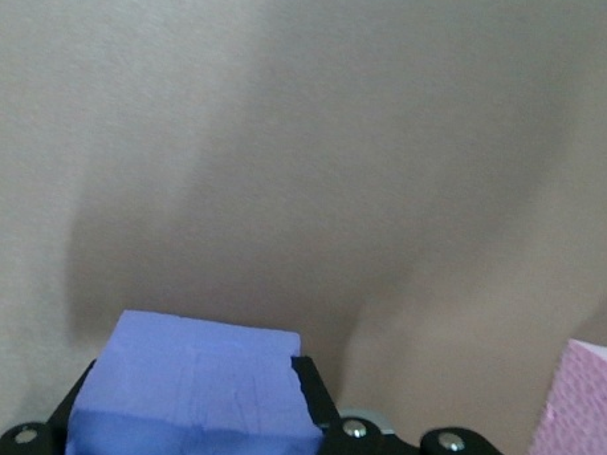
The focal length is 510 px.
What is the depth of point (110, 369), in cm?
13.4
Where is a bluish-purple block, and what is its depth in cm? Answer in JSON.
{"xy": [190, 415], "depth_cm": 12.2}
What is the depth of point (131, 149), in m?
0.162
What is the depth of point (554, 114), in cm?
16.8
